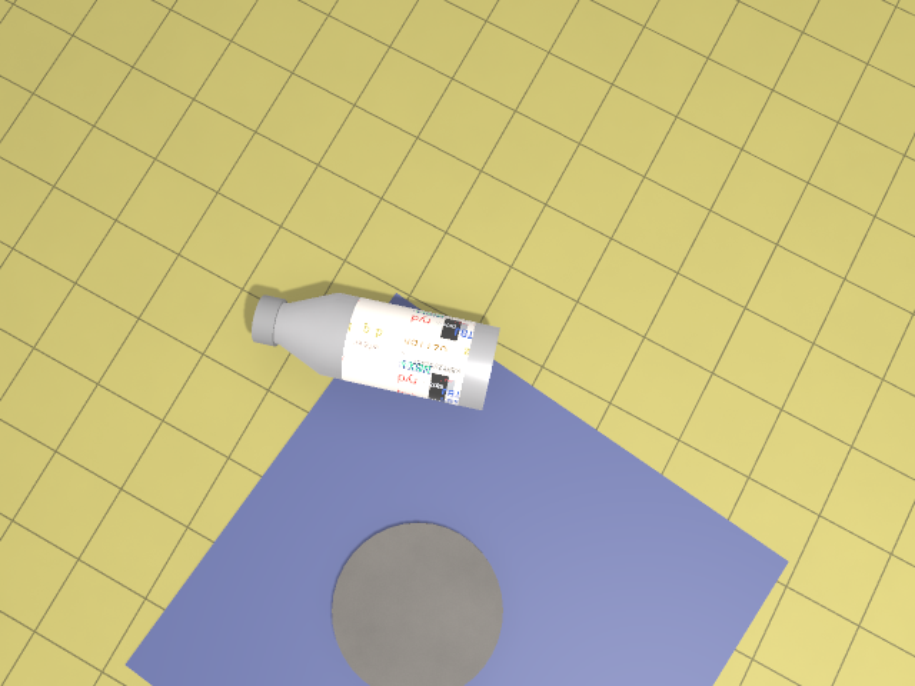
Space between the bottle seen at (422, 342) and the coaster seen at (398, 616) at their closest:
75 mm
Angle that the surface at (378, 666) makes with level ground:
0 degrees
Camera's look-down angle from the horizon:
80 degrees
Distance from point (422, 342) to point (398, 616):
168 mm
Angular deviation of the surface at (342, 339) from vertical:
77 degrees
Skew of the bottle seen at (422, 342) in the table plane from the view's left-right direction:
12 degrees
